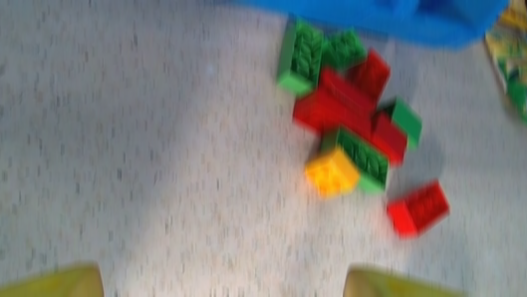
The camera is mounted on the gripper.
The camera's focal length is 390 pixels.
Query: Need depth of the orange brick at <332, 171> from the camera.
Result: The orange brick at <332, 171> sits about 30.9 centimetres away.
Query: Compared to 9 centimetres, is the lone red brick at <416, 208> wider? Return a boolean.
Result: false
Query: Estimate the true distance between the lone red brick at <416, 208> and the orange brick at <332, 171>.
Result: Approximately 11.2 centimetres.
